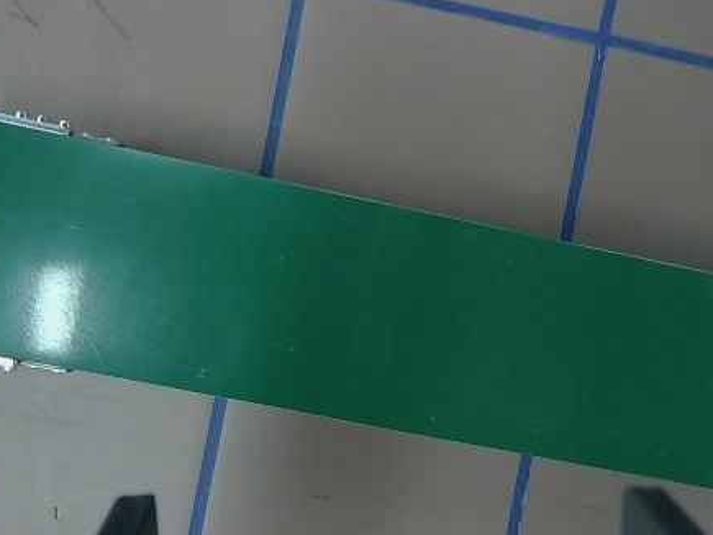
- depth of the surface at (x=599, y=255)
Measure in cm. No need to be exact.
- approx. 54 centimetres
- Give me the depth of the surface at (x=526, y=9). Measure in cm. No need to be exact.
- approx. 60 centimetres
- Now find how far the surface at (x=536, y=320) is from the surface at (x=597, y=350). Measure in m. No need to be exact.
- approx. 0.05 metres
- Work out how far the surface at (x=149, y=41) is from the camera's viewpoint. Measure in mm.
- approx. 565 millimetres
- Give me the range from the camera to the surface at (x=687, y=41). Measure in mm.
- approx. 618 millimetres
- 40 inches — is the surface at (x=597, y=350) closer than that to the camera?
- yes
